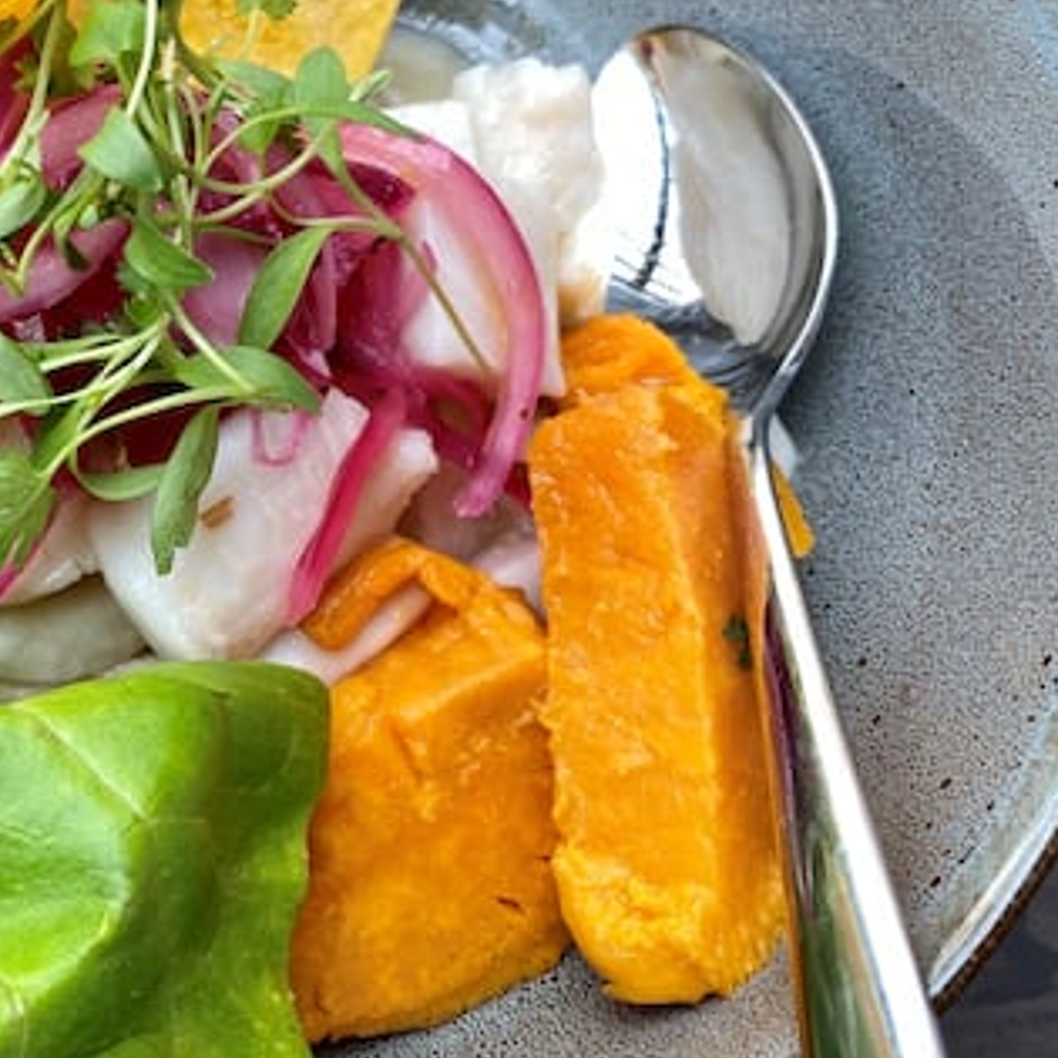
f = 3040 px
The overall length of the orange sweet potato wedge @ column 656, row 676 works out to 9 centimetres.
